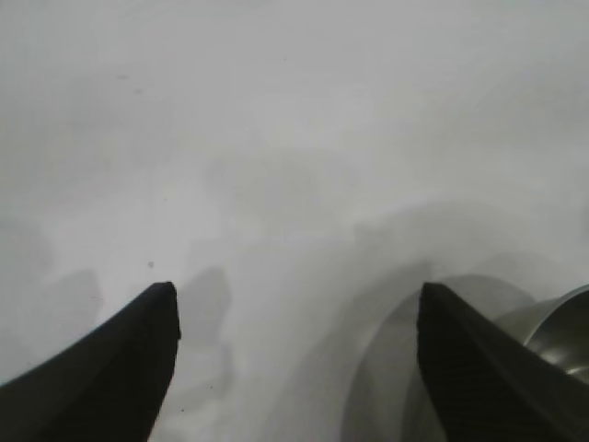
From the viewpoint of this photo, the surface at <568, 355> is 31.0 centimetres away.
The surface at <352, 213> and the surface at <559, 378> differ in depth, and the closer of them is the surface at <559, 378>.
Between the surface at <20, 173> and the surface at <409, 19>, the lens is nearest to the surface at <20, 173>.
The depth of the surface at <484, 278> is 33.8 centimetres.
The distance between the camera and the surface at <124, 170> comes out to 24.6 centimetres.
